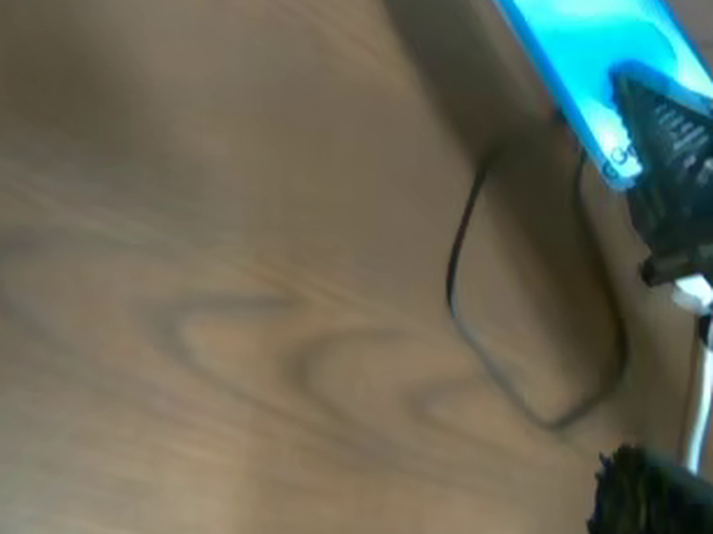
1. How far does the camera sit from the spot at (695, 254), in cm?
Around 38.5 cm
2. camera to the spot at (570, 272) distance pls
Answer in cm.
Around 64.9 cm
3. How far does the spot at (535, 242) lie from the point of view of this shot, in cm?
Around 63.1 cm
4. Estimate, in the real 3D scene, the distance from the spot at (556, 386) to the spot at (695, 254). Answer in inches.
Around 10.0 in
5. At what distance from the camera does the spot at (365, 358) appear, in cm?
Around 51.9 cm
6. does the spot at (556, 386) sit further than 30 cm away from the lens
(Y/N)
Y
